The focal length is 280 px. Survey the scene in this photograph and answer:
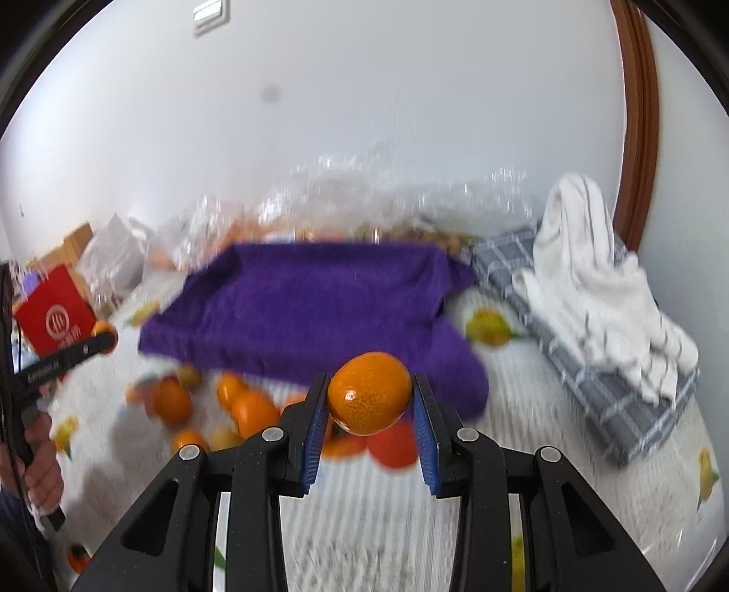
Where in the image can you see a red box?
(55, 319)

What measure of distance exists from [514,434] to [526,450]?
18mm

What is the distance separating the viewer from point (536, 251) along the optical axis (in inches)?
12.21

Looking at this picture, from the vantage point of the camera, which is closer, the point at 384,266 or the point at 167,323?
the point at 167,323

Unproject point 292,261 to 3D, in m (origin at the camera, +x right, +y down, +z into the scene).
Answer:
(-0.113, -0.071, 0.394)

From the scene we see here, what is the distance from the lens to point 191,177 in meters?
0.464

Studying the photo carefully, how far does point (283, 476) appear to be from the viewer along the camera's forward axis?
6.3 cm

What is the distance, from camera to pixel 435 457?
70mm

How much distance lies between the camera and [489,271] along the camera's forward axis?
311 millimetres

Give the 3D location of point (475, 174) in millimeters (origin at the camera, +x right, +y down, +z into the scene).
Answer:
(177, -228, 408)

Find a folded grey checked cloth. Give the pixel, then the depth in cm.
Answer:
(592,374), 18.4 cm

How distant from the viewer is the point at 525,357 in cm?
24.5

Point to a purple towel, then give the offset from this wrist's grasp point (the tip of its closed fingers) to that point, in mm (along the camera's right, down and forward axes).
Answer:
(310,301), offset (-72, -47, 199)

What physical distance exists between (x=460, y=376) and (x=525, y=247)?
226mm

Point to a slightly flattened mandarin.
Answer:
(370, 392)

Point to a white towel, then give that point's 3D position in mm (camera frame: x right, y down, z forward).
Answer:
[592, 273], at (210, -34, 201)

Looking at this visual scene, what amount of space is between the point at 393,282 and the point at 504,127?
325 mm

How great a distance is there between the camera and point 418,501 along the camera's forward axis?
15.6 cm

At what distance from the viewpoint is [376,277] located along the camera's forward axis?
357 millimetres

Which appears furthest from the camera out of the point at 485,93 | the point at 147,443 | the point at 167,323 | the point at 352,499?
the point at 485,93

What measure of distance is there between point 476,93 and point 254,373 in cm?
49.3

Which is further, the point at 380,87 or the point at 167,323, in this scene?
the point at 380,87
